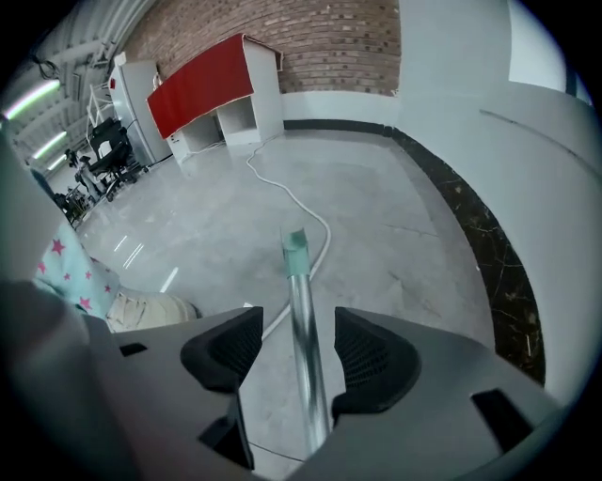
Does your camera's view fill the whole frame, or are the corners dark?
The corners are dark, as the wide-angle view is rounded at the edges.
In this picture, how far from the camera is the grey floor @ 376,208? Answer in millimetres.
321 millimeters
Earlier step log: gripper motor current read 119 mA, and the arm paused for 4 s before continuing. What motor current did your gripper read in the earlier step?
The gripper motor current read 119 mA.
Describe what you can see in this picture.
A gripper's black-padded jaws are around a silver rod with a green tip above a shiny grey floor, with a white cable, a red and white cabinet-like unit, a brick wall and part of a person in star-patterned clothing also in view.
